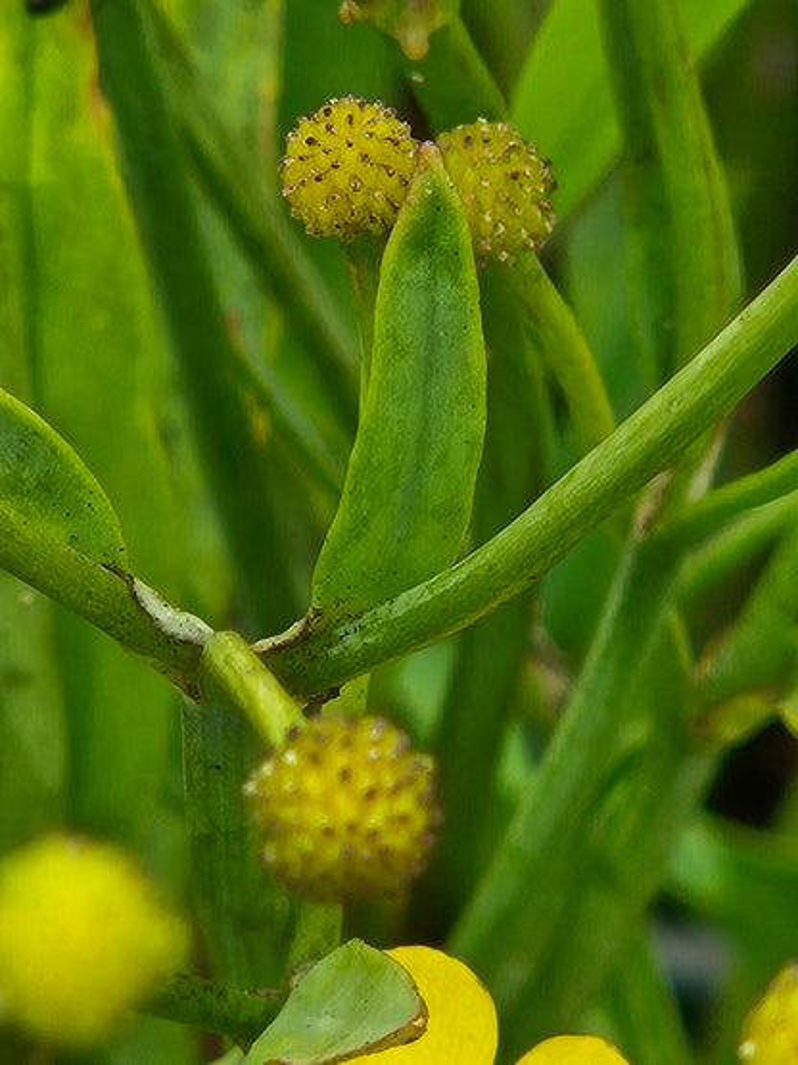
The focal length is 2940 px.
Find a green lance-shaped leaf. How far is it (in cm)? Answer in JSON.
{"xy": [413, 409], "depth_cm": 17.4}
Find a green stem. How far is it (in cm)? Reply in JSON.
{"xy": [229, 852], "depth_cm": 18.3}
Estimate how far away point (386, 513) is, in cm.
17.4
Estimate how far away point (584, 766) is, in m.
0.210
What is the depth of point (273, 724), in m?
0.166
